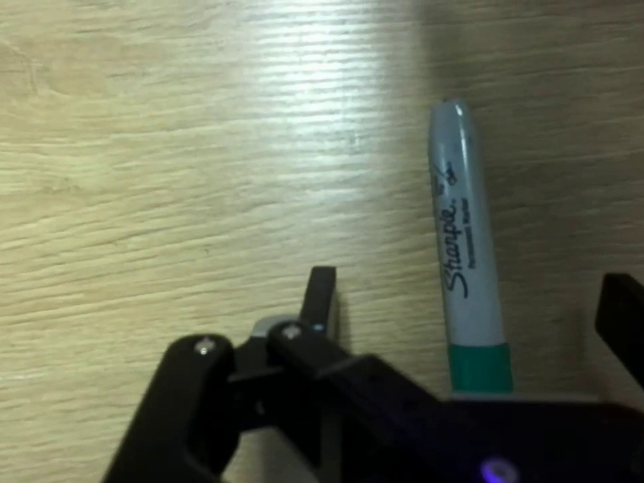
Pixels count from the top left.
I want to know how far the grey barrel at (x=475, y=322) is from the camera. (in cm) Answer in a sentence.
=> The grey barrel at (x=475, y=322) has a depth from the camera of 17.3 cm.
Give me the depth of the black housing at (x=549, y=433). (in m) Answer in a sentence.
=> The estimated depth of the black housing at (x=549, y=433) from the camera is 0.084 m.
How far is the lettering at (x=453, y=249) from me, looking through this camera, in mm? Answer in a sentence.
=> The depth of the lettering at (x=453, y=249) is 178 mm.
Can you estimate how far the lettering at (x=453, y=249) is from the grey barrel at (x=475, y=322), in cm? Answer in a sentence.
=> Between the grey barrel at (x=475, y=322) and the lettering at (x=453, y=249), the distance is 2.8 cm.
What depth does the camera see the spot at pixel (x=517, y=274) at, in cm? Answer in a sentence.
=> The spot at pixel (x=517, y=274) appears at a camera distance of 18.5 cm.
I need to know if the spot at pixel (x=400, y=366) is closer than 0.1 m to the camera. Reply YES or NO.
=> NO
